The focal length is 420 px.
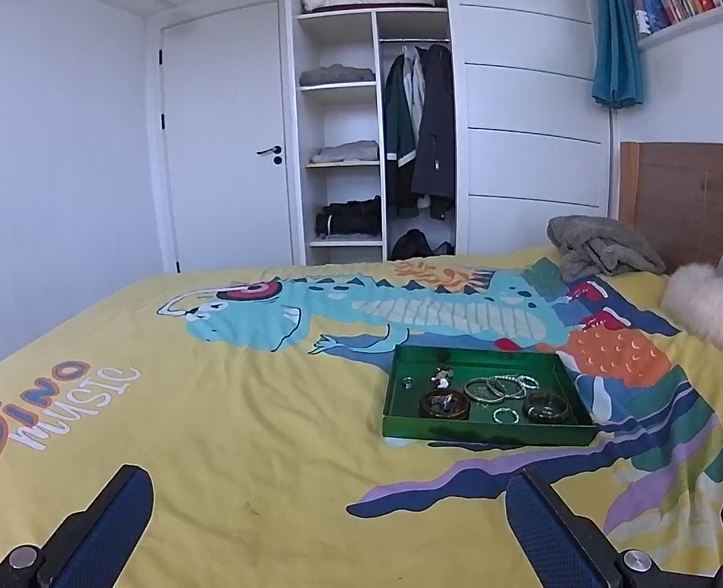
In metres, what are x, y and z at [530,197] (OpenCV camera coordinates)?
(0.750, -0.442, 1.720)

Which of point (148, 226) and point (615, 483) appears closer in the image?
point (615, 483)

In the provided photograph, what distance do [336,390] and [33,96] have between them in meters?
2.03

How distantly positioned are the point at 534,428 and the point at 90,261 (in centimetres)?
225.9

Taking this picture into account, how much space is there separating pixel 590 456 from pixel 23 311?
2097mm

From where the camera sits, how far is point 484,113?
64.46 inches

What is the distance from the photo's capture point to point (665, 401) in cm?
51.1

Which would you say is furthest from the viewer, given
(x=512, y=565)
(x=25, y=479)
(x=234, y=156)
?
(x=234, y=156)

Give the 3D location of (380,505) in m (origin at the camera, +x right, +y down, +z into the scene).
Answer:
(0.024, 0.232, 0.417)

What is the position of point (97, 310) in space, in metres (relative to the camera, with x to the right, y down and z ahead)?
(-0.817, 0.030, 1.110)

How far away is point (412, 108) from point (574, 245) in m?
1.08

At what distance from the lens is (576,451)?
1.572 feet

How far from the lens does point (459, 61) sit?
157.9 cm

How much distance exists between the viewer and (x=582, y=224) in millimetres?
1046

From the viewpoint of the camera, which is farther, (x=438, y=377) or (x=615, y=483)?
(x=438, y=377)

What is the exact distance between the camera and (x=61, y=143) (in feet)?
5.34

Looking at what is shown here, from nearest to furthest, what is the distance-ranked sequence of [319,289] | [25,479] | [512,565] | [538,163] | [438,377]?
[512,565], [25,479], [438,377], [319,289], [538,163]

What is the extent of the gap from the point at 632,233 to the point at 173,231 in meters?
2.59

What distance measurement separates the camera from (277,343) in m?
0.81

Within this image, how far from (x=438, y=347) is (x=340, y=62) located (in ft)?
6.52

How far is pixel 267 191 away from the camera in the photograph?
2433 mm

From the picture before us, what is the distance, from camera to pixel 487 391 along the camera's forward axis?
631 mm
